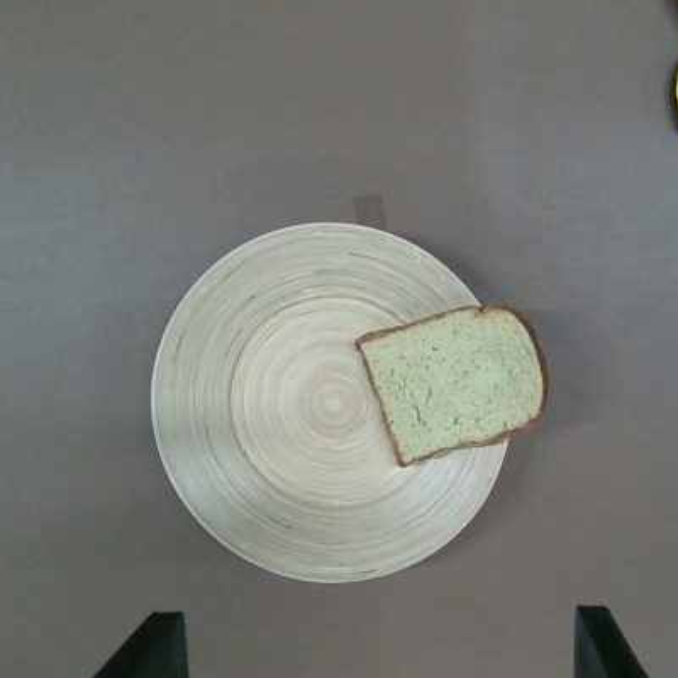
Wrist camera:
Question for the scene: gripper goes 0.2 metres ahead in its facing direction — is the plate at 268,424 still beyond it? yes
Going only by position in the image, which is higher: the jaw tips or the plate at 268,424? The plate at 268,424 is higher in the image.
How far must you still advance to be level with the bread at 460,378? I'd say 36.1 centimetres.
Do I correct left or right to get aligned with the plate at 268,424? The answer is left.
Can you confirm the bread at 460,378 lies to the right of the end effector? yes
